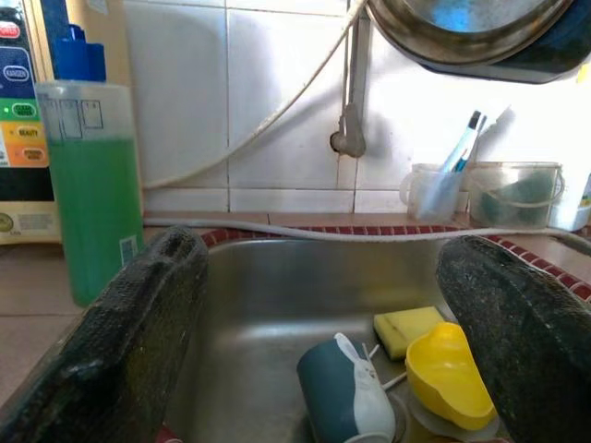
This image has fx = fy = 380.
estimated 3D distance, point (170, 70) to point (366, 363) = 425 millimetres
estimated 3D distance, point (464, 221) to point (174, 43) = 461 millimetres
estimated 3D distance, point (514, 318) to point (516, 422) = 20 millimetres
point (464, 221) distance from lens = 533 millimetres
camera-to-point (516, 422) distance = 71 millimetres
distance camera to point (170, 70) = 483 millimetres
